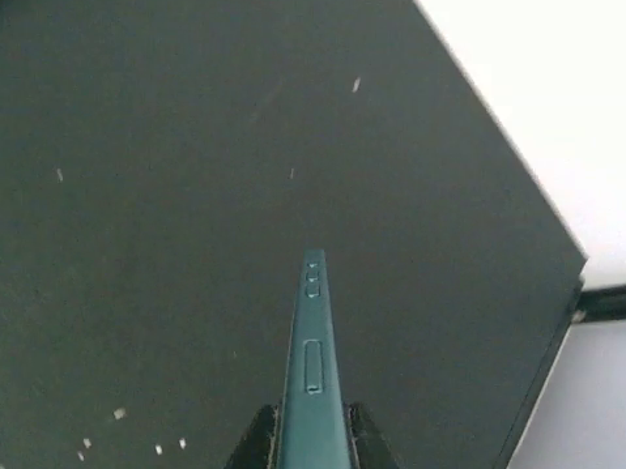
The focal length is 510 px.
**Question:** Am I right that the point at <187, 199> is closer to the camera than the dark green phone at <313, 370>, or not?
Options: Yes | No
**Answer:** No

